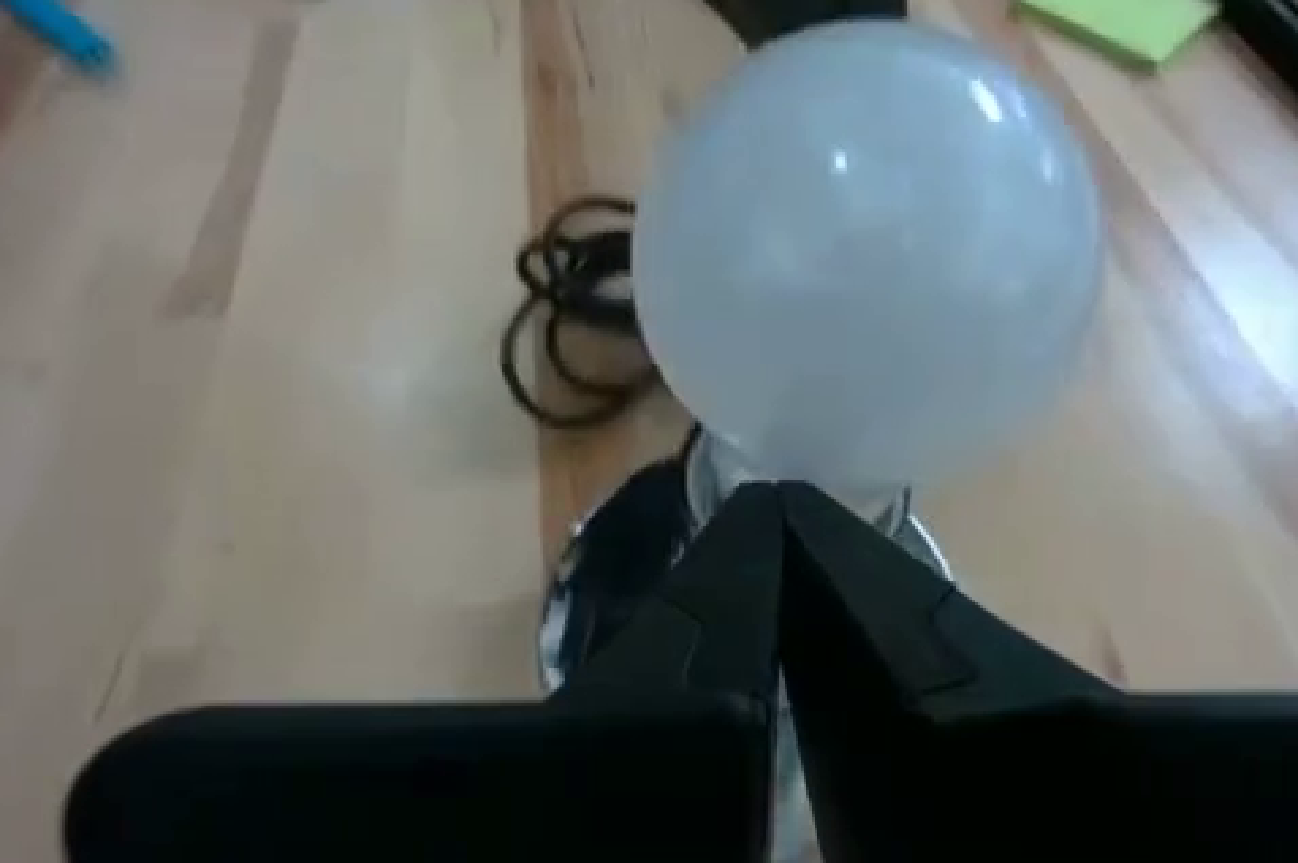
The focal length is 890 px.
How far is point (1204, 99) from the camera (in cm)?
37.5
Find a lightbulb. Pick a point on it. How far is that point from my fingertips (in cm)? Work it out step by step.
Where the fingertips would meet: pixel (802, 526), depth: about 10.9 cm
Lightbulb: pixel (870, 234), depth: about 11.0 cm
Forward = object depth - fingertip depth = 11.0 - 10.9 = 0.1 cm
Right of the fingertips: about 0.8 cm
Down from the fingertips: about -3.6 cm
Distance = sqrt(forward^2 + right^2 + down^2) = sqrt(0.1^2 + 0.8^2 + (-3.6)^2) = 3.7 cm
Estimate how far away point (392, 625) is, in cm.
21.1
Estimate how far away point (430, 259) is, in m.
0.29
